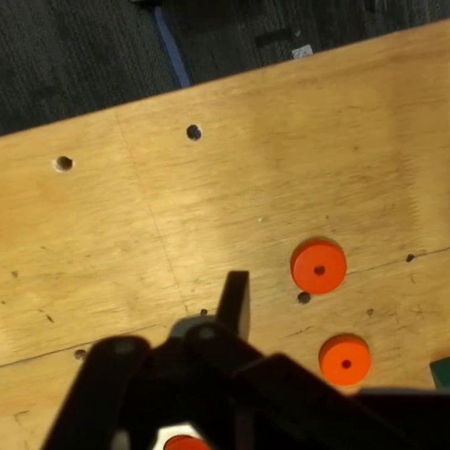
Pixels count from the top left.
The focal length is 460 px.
What gripper opening do I need for the loose red disc (mm)? Number only.

37

At what distance from the camera does the loose red disc appear (mm)? Number only.

300

What's the camera depth reading for the orange circle (mm)? Number only.

325

Let me check the distance from the loose red disc near (327, 262) to the orange circle near (354, 358). [mm] Number only.

77

